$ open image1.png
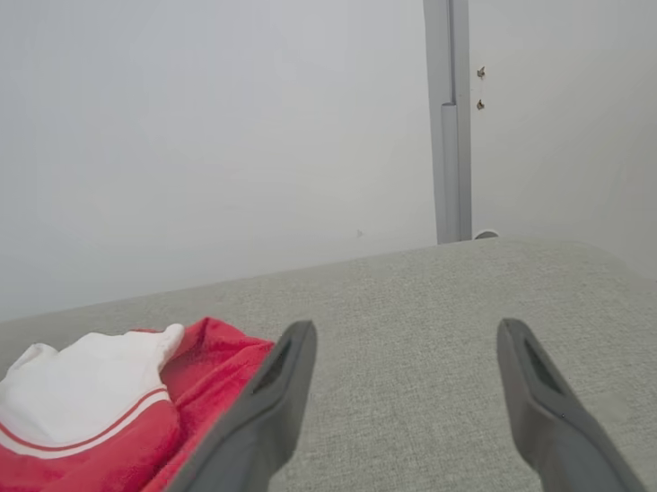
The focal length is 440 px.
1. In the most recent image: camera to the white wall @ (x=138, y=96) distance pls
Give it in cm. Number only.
46
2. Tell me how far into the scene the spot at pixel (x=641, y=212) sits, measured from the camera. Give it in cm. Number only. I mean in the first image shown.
61
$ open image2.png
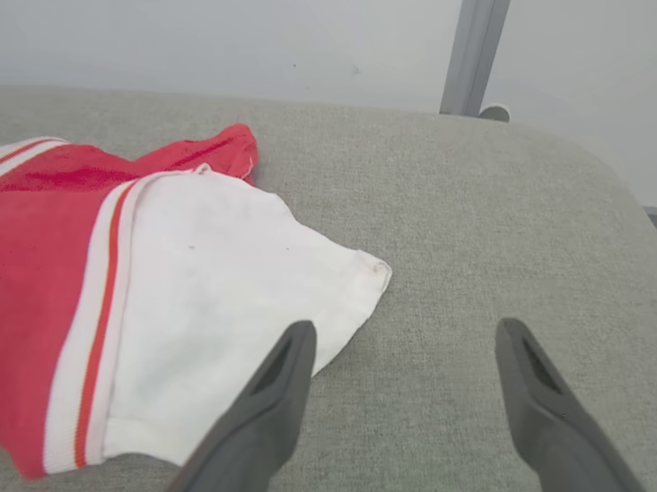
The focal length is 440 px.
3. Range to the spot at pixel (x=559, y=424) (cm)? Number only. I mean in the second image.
7
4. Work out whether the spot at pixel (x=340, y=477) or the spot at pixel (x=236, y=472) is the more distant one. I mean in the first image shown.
spot at pixel (x=340, y=477)
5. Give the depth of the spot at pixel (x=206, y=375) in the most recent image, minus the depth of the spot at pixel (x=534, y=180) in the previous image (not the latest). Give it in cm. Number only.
-41
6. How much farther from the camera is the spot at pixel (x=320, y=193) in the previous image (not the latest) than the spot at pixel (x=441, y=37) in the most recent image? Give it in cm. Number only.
8
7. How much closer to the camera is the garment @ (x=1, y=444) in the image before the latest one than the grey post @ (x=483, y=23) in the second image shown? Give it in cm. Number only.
24
